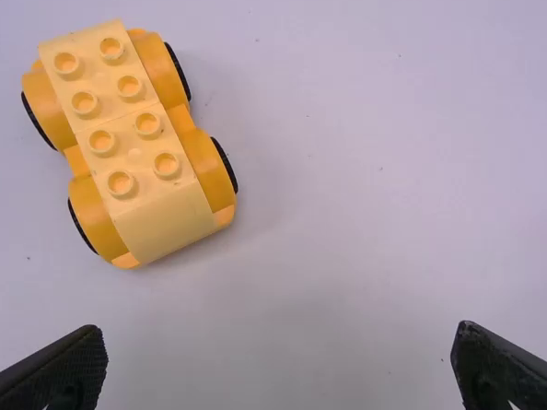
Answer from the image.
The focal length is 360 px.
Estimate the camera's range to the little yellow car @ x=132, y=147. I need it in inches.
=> I'd estimate 4.9 inches.
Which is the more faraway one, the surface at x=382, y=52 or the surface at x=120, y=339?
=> The surface at x=382, y=52 is the farther one.
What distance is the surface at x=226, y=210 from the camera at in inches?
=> About 5.6 inches.
